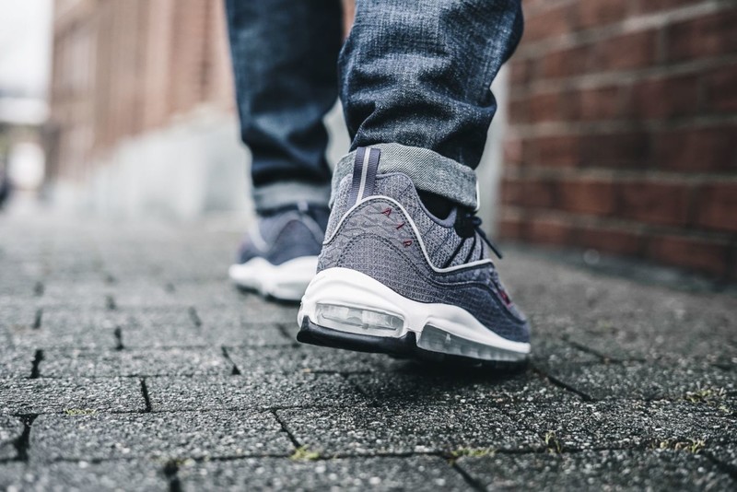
Query: From where this photo was taken, how far away is the point at column 434, row 83?
Result: About 84.9 centimeters.
Query: From where this photo was taken, how far away is the red brick at column 690, row 253?
Result: About 145.4 centimeters.
Query: From where this photo was taken, how far away is the black outsole at column 394, row 347?
Result: About 78.3 centimeters.
Query: From where this photo was taken, how far away is the sneaker at column 408, row 279?
Result: About 81.5 centimeters.
Query: From where this photo was taken, how far away is the rolled jean cuff at column 420, row 171?
Result: About 83.7 centimeters.
Query: From where this photo was taken, how far away is the black shoelace at column 473, row 228?
Result: About 88.8 centimeters.
